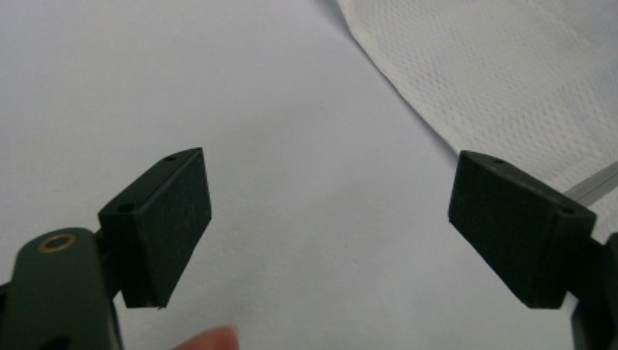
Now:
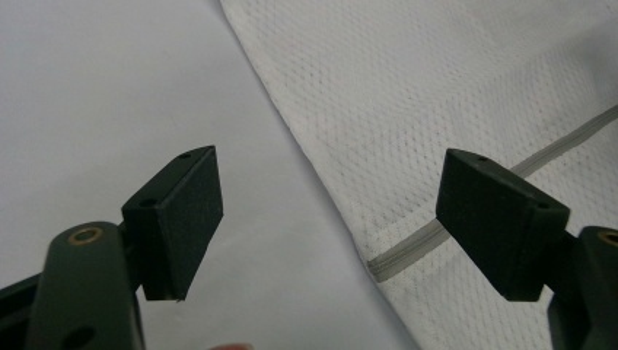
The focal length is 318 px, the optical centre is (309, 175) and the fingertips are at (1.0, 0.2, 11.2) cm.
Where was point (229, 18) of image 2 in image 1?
[354, 35]
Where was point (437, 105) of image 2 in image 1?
[549, 94]
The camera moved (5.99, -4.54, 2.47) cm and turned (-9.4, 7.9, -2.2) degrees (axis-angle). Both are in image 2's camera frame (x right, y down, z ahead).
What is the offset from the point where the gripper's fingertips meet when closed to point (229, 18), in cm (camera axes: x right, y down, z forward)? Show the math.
In image 1: (354, 35)
Lens distortion: small
With the camera's turn undone = (354, 35) rotated by (9.4, -7.9, 2.2) degrees = (319, -29)
Disparity in x = 319 - 229 = 90 px
Pixels from centre = 319 - 309 = 10 px
Depth = (focal length * move right - pixels from centre * move ahead) / disparity = (318 * 5.99 - 10 * 2.47) / 90 = (1904.82 - 24.7) / 90 = 1880.12 / 90 = 20.9 cm
Right of the camera = (x - centre x) * depth / focal length = (229 - 309) * 20.9 / 318 = -5.3 cm
Down from the camera = (y - centre y) * depth / focal length = (18 - 175) * 20.9 / 318 = -10.3 cm
Offset = (right, down, depth) - fingertips = (-5.3, -10.3, 20.9) - (1.0, 0.2, 11.2) = (-6.3, -10.5, 9.7) cm
If I closed now, would that point be between the fingertips? no
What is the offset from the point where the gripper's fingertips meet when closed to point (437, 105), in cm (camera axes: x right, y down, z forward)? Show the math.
In image 1: (549, 94)
Lens distortion: small
With the camera's turn undone = (549, 94) rotated by (9.4, -7.9, 2.2) degrees = (500, 54)
Disparity in x = 500 - 437 = 63 px
Pixels from centre = 500 - 309 = 191 px
Depth = (focal length * move right - pixels from centre * move ahead) / disparity = (318 * 5.99 - 191 * 2.47) / 63 = (1904.82 - 471.77) / 63 = 1433.05 / 63 = 22.7 cm
Right of the camera ≈ 9.3 cm
Down from the camera ≈ -5.0 cm
Offset = (right, down, depth) - fingertips = (9.3, -5.0, 22.7) - (1.0, 0.2, 11.2) = (8.3, -5.2, 11.5) cm
If I closed now, would that point be between the fingertips? no
